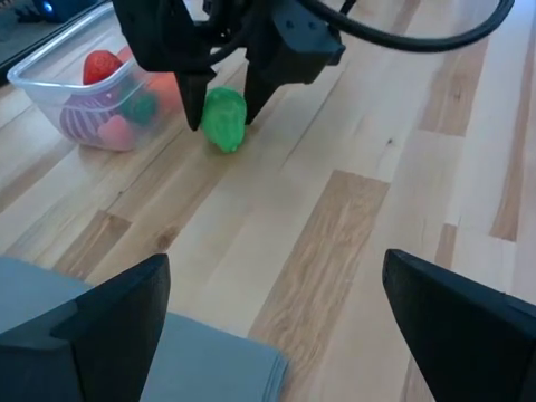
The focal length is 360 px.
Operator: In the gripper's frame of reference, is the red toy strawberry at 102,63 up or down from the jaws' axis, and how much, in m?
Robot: 0.066 m up
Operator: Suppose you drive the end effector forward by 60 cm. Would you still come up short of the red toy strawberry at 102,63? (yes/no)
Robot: no
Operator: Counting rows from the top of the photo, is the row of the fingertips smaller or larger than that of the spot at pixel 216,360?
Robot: smaller
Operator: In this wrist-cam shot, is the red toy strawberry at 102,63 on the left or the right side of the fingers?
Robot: left
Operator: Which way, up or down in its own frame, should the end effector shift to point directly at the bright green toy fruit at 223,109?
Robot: up
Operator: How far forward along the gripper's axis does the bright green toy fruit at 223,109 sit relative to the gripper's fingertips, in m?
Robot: 0.234 m
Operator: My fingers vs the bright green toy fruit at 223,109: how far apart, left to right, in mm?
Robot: 27 mm left
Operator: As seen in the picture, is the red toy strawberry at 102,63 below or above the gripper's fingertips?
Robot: above
